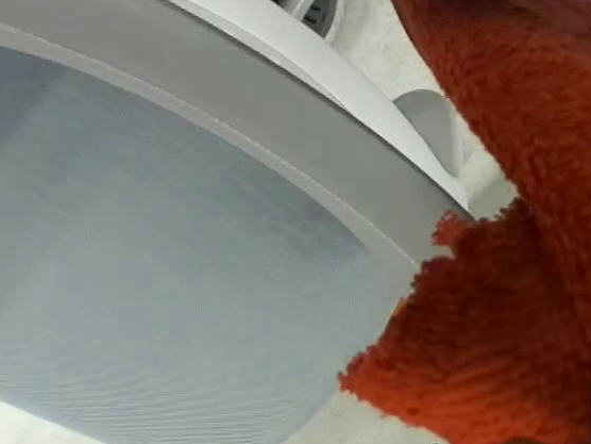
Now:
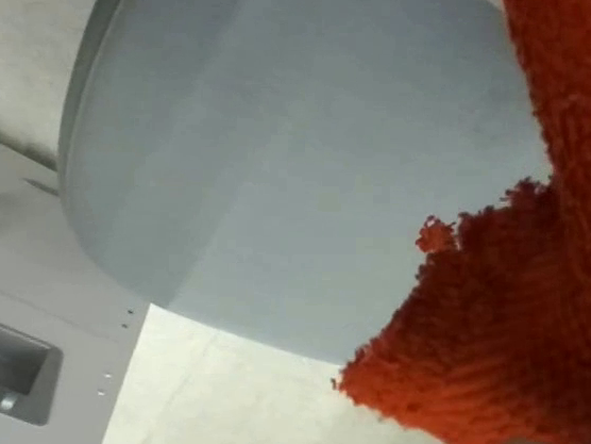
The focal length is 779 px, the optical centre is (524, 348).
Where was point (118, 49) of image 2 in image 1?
out of view
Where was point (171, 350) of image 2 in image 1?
[8, 408]
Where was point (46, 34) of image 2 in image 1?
out of view
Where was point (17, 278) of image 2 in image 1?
out of view
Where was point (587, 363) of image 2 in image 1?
moved
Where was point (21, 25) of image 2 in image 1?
out of view
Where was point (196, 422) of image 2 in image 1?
out of view
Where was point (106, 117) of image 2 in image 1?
out of view
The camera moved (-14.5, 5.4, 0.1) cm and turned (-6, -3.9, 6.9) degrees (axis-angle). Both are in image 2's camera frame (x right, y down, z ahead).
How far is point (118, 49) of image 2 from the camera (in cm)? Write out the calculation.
In image 1: out of view, so can't triangulate
Estimated depth ~ 66.3 cm
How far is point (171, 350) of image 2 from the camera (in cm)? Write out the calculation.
In image 1: (8, 408)
Lens distortion: small
Without the rotation = (8, 408) rotated by (6, 3.9, -6.9) degrees = (89, 381)
Parallax in x = 89 - 171 = -82 px
Pixels from centre = 89 - 524 = -435 px
Depth = (focal length * move right - pixels from centre * move ahead) / parallax = (779 * (-14.5) - (-435) * 0.1) / (-82) = (-11295.5 - (-43.5)) / (-82) = -11252 / (-82) = 137.2 cm
